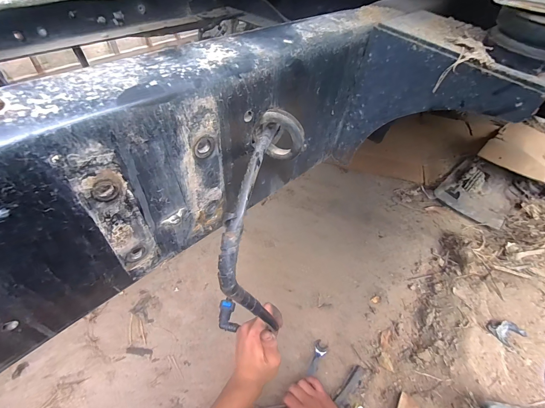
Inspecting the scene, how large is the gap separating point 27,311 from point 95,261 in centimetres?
5.0

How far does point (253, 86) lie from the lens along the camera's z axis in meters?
0.22

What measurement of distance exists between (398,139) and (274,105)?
1159mm

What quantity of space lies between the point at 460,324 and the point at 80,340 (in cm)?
97.9

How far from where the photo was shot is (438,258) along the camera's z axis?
0.92 m

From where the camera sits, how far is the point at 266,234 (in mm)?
942

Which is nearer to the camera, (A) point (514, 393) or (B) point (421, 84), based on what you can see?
(B) point (421, 84)

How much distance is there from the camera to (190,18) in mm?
858

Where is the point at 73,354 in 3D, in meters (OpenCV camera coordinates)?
(-0.501, 0.378, 0.715)

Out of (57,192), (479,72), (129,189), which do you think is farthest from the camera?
(479,72)

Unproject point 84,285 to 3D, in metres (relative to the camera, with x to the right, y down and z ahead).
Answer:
(-0.141, 0.061, 0.213)

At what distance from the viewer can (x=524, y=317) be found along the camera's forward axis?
2.354 feet

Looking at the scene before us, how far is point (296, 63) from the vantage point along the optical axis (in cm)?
23.5

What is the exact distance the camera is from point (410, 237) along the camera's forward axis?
3.262 ft

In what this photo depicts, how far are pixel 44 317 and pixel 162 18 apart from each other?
2.949 feet

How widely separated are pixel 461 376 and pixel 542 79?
0.68 meters

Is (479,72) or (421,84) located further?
(421,84)

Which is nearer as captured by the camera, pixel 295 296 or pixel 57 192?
pixel 57 192

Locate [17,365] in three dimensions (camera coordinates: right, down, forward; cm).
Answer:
(-62.1, 39.4, 69.2)

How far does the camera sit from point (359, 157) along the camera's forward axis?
4.073 ft

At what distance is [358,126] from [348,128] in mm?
17

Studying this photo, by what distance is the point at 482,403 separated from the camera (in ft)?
1.84

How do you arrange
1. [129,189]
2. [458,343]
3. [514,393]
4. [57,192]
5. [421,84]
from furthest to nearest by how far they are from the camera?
[458,343] > [514,393] > [421,84] > [129,189] > [57,192]
